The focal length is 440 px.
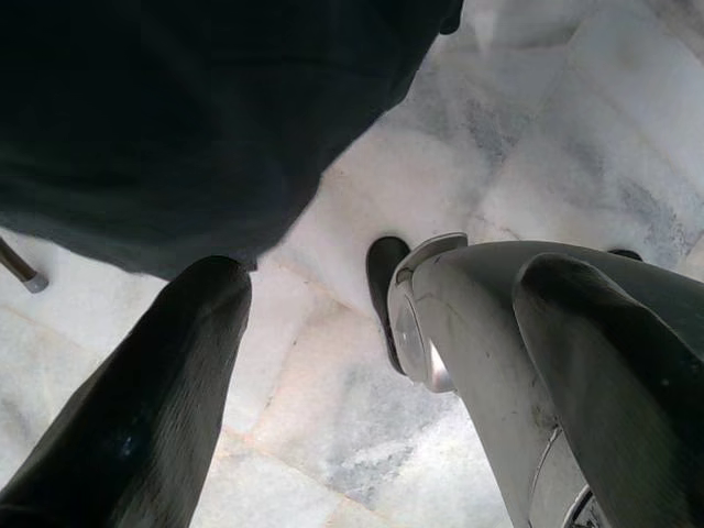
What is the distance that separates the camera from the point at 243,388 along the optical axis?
627 mm

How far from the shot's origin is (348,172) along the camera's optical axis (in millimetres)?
605

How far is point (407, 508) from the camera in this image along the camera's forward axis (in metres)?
0.640

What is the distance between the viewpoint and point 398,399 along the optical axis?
2.055 feet

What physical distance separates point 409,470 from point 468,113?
1.675ft

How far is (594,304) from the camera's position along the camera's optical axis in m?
0.079

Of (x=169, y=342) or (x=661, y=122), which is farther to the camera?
(x=661, y=122)

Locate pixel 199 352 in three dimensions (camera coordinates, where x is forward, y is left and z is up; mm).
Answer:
(70, 24, -14)

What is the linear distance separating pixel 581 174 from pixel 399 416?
1.391ft

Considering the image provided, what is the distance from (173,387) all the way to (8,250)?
2.140ft

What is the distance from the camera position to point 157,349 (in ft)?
0.210

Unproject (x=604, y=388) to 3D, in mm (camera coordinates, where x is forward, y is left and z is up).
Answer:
(70, -41, -20)

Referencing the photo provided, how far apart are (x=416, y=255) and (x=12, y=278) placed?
582 mm

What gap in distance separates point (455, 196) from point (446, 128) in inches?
3.69

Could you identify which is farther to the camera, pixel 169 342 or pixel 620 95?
pixel 620 95

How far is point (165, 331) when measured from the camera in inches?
2.65

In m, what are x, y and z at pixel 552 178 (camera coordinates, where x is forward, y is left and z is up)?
(0.607, -0.276, 0.120)

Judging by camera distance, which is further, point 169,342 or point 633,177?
point 633,177

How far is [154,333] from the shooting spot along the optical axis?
67 millimetres

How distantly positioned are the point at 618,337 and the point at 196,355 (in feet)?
0.220

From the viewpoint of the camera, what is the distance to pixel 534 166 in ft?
1.986
